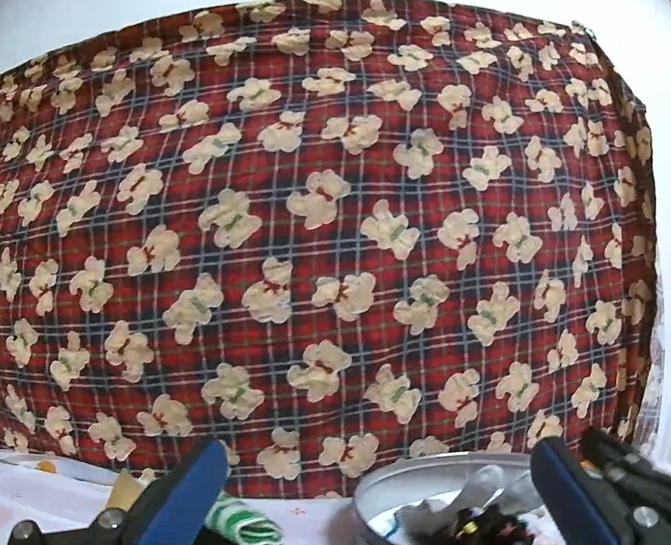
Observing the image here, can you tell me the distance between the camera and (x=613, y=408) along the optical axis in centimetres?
45.1

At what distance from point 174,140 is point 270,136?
13.9 cm

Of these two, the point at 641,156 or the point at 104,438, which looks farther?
the point at 641,156

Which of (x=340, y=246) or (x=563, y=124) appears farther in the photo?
(x=563, y=124)

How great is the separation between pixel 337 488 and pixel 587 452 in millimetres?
366

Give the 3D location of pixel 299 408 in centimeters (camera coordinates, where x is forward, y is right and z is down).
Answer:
(41.9, -4.6, 16.2)

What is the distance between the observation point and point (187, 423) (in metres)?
0.408

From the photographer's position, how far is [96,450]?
1.291 feet

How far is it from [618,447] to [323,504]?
1.257ft

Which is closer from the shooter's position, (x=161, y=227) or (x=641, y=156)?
(x=161, y=227)

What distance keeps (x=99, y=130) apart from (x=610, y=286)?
0.867 metres

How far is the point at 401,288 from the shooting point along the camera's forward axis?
0.440m

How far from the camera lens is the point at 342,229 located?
0.451 meters

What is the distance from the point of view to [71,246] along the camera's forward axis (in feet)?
1.349

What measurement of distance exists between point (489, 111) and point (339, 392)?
0.479 meters

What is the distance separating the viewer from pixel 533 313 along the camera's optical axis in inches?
18.08

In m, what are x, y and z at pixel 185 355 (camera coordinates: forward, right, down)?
(0.411, -0.185, 0.093)

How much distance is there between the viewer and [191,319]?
1.360 ft

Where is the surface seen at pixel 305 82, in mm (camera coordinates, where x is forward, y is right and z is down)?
(496, -51, -287)

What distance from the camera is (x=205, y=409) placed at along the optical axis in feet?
1.348

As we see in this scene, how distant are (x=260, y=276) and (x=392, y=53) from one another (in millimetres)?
419
